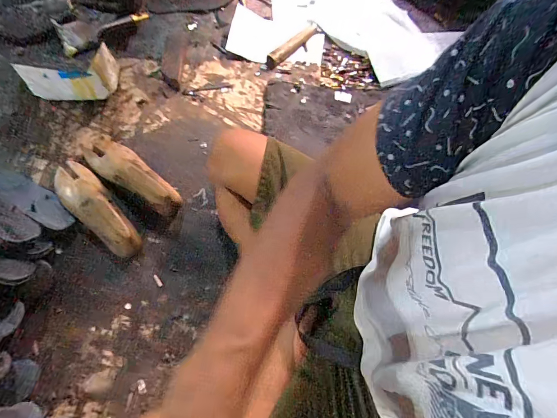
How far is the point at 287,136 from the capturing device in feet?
2.365

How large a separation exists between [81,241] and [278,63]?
603 mm

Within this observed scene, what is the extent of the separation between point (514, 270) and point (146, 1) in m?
1.034

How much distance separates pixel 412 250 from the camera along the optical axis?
0.881 feet

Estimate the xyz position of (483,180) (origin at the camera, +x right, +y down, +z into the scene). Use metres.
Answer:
(0.122, -0.017, 0.204)

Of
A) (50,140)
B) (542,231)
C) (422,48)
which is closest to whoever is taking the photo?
(542,231)

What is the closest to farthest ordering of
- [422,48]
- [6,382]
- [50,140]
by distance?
[6,382], [50,140], [422,48]

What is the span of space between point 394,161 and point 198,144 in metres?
0.540

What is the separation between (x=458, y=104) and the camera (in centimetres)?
21.4

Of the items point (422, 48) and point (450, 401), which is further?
point (422, 48)

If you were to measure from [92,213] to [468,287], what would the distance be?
1.966ft

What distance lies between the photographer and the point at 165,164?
0.688 m

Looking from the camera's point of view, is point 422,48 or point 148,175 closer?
point 148,175

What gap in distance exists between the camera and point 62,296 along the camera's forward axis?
0.568m

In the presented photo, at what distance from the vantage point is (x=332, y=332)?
0.488 metres

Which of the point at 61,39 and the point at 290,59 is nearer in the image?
the point at 61,39

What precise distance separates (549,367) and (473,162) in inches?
4.68

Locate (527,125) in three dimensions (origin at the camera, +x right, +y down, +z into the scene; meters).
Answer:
(0.133, -0.045, 0.184)

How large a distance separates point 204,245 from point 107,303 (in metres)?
0.212

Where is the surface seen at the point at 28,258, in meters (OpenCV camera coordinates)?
(-0.455, 0.090, 0.548)

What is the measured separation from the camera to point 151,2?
2.834 feet

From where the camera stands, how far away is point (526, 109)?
7.28 inches

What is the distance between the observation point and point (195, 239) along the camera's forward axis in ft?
2.152
